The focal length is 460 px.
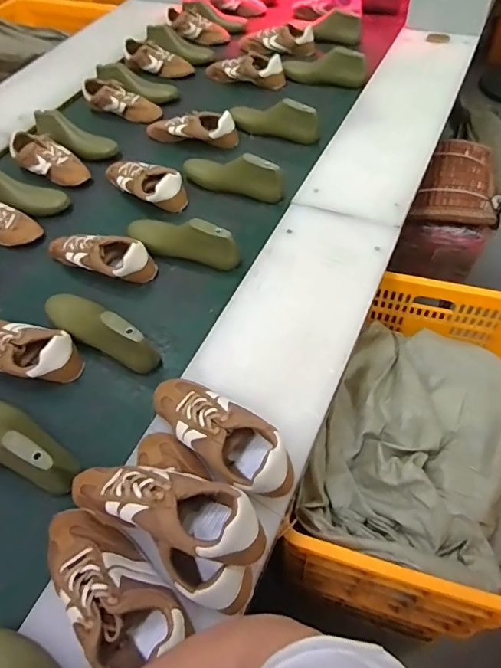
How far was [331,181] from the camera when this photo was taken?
107.1cm

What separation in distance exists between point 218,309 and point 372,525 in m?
0.484

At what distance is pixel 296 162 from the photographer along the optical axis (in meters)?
1.229

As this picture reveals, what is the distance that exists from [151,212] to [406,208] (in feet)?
1.920

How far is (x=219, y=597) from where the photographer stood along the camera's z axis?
52.8 cm

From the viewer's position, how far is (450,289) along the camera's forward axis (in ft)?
3.252

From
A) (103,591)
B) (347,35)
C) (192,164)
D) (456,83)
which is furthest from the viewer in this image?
(347,35)

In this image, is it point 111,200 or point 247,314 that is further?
point 111,200

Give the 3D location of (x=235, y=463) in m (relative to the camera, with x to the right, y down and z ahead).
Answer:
(-0.022, 0.187, 0.667)

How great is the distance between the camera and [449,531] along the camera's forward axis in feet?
2.572

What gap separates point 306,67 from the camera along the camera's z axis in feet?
4.694

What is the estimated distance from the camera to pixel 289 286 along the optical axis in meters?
0.899

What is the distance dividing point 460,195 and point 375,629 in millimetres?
1145

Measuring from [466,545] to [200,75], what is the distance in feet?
4.875

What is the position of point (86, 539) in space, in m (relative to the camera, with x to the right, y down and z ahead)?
(-0.209, 0.263, 0.593)

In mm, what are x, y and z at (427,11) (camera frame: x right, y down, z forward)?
(570, -1038, 1488)

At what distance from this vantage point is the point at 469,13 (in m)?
1.438

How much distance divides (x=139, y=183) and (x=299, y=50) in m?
0.864

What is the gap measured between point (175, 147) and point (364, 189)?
552 millimetres

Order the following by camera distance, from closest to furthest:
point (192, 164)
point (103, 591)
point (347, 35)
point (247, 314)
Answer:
point (103, 591), point (247, 314), point (192, 164), point (347, 35)

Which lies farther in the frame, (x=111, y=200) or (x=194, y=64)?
(x=194, y=64)

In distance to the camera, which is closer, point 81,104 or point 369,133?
point 369,133

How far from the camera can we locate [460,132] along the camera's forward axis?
194.2cm
